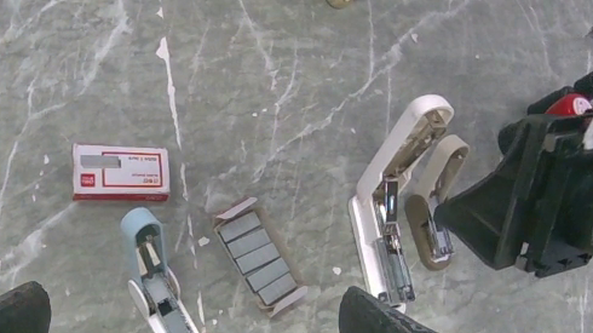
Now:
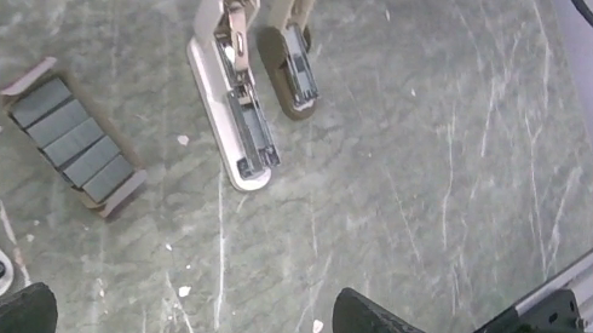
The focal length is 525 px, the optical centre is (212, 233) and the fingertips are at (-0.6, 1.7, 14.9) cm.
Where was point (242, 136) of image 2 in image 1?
[385, 275]
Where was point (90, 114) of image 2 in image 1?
[271, 240]
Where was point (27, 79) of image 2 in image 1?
[235, 209]
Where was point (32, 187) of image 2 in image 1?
[222, 285]
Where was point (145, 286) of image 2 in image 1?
out of view
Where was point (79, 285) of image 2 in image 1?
out of view
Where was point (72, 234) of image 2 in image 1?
[243, 325]
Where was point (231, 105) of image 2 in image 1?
[379, 250]
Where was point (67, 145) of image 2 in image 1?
[252, 259]
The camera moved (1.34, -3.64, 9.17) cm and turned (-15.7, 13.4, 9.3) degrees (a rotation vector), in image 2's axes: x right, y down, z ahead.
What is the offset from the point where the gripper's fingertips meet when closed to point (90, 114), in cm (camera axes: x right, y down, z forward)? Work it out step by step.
Match in image 1: (271, 240)
Lens distortion: small
Corrected for the turn = (271, 240) rotated by (15.7, -13.4, -9.3) degrees = (136, 93)
Disparity in x = 136 - 90 = 46 px
Pixels from centre = 136 - 212 = -76 px
Depth = (focal length * move right - pixels from centre * move ahead) / disparity = (525 * 1.34 - (-76) * 9.17) / 46 = (703.5 - (-696.92)) / 46 = 1400.42 / 46 = 30.4 cm
Right of the camera = (x - centre x) * depth / focal length = (90 - 212) * 30.4 / 525 = -7.1 cm
Down from the camera = (y - centre y) * depth / focal length = (114 - 233) * 30.4 / 525 = -6.9 cm
Offset = (right, down, depth) - fingertips = (-7.1, -6.9, 30.4) - (-0.6, 1.7, 14.9) = (-6.5, -8.6, 15.5) cm
Between the fingers? no
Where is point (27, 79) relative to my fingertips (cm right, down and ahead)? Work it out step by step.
Match in image 1: (235, 209)
Lens distortion: small
Corrected for the turn = (235, 209) rotated by (15.7, -13.4, -9.3) degrees = (92, 64)
Disparity in x = 92 - 27 = 65 px
Pixels from centre = 92 - 212 = -120 px
Depth = (focal length * move right - pixels from centre * move ahead) / disparity = (525 * 1.34 - (-120) * 9.17) / 65 = (703.5 - (-1100.4)) / 65 = 1803.9 / 65 = 27.8 cm
Right of the camera: about -9.9 cm
Down from the camera: about -8.2 cm
Offset = (right, down, depth) - fingertips = (-9.9, -8.2, 27.8) - (-0.6, 1.7, 14.9) = (-9.3, -9.9, 12.9) cm
Between the fingers? no
